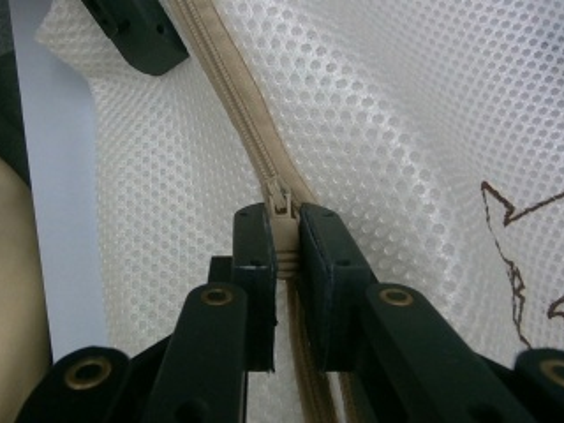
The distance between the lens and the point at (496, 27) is 168 millimetres.
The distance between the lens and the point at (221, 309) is 65 millimetres.
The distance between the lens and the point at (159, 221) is 130 millimetres.
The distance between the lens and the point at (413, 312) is 66 millimetres.
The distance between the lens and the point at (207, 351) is 56 millimetres.
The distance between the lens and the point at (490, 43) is 168 millimetres.
